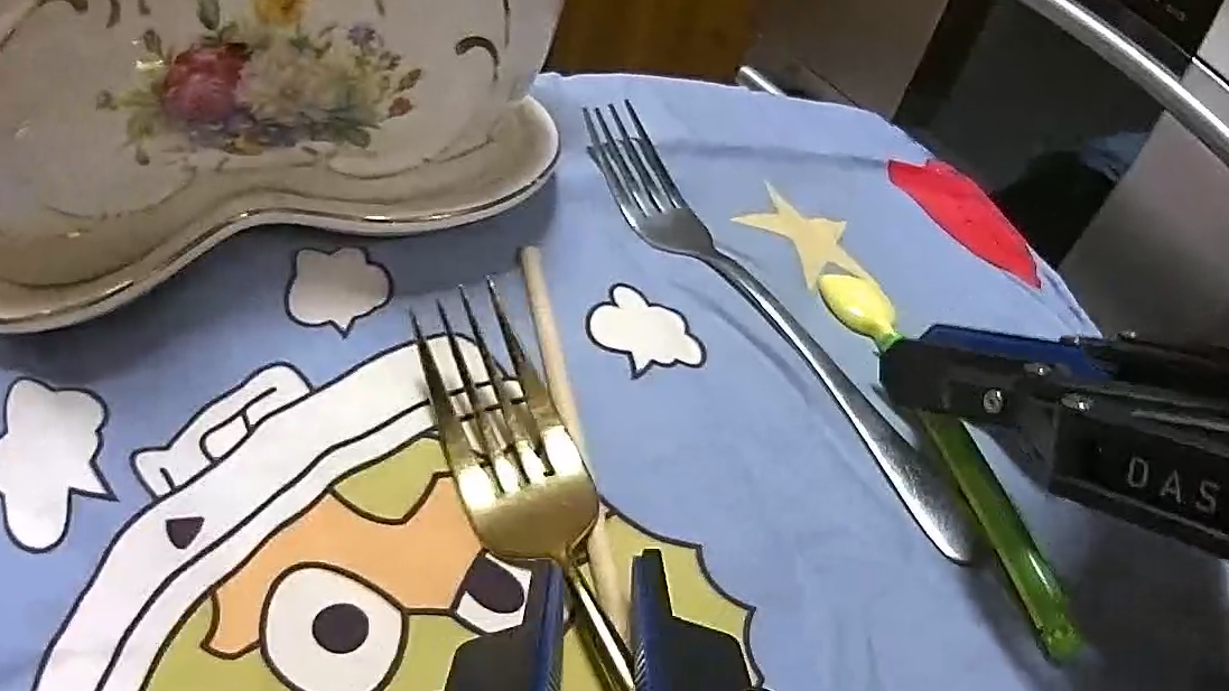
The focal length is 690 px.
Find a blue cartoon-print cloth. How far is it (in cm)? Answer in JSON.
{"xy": [42, 623], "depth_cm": 9.9}
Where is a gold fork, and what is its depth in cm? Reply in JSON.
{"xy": [521, 476], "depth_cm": 14.6}
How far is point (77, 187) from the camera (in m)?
0.108
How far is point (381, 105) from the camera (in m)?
0.135
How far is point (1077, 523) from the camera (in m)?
0.174
